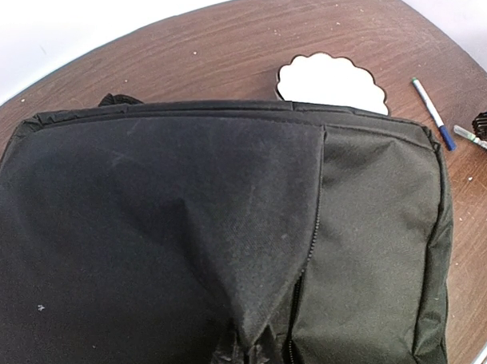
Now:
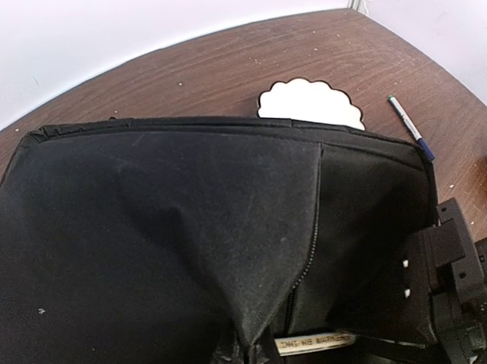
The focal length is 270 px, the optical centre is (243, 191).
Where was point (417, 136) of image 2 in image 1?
[439, 123]
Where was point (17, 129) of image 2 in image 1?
[23, 100]
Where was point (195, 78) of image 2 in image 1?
[211, 47]
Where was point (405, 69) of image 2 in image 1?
[429, 51]
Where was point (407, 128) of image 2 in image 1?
[429, 114]
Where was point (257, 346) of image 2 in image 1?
on the gripper
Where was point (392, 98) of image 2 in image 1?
[415, 80]
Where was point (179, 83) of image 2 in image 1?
[194, 52]
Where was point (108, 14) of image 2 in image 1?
out of view
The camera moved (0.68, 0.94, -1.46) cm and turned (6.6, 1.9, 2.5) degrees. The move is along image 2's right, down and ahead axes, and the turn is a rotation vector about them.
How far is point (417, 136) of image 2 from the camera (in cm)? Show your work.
In image 1: (439, 123)
Lens distortion: too large to triangulate
Depth ≈ 35.6 cm
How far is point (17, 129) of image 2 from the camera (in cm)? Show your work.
In image 1: (23, 100)
Lens distortion: too large to triangulate
Depth ≈ 35.4 cm
